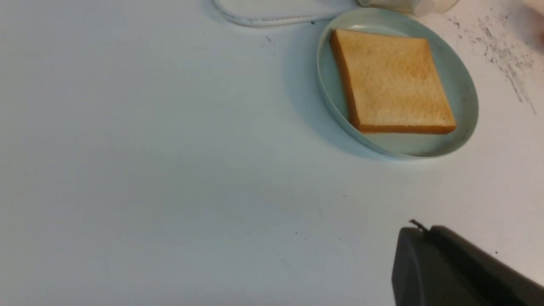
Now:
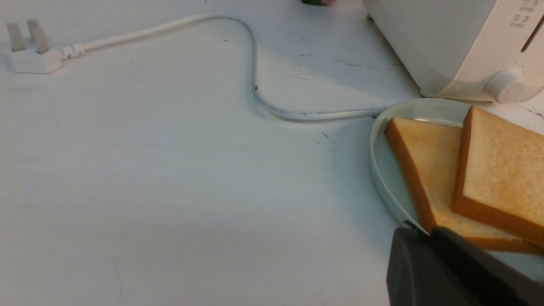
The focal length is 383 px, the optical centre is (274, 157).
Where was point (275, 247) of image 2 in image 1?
[218, 125]
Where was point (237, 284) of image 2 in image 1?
[191, 148]
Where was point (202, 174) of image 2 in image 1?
[166, 70]
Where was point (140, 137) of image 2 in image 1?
[117, 37]
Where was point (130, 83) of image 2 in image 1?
out of view
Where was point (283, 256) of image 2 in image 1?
[224, 132]
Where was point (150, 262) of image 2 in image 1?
[132, 132]
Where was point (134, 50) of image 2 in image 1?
out of view
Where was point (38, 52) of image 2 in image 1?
out of view
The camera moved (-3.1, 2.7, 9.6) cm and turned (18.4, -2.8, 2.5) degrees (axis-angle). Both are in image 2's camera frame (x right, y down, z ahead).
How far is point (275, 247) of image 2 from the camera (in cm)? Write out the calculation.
Match in image 1: (218, 125)
Lens distortion: small
Without the rotation = (218, 125) rotated by (-18.4, 2.8, -2.5) degrees = (237, 252)
Disparity in x = 237 − 275 = -38 px
Pixels from centre = 237 − 274 = -37 px
Depth = (focal length × move right − pixels from centre × move ahead) / disparity = (383 × (-3.1) − (-37) × 9.6) / (-38) = (-1187.3 − (-355.2)) / (-38) = -832.1 / (-38) = 21.9 cm
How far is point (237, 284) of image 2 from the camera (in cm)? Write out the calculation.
Match in image 1: (191, 148)
Lens distortion: small
Without the rotation = (191, 148) rotated by (-18.4, 2.8, -2.5) degrees = (210, 277)
Disparity in x = 210 − 237 = -27 px
Pixels from centre = 210 − 274 = -64 px
Depth = (focal length × move right − pixels from centre × move ahead) / disparity = (383 × (-3.1) − (-64) × 9.6) / (-27) = (-1187.3 − (-614.4)) / (-27) = -572.9 / (-27) = 21.2 cm
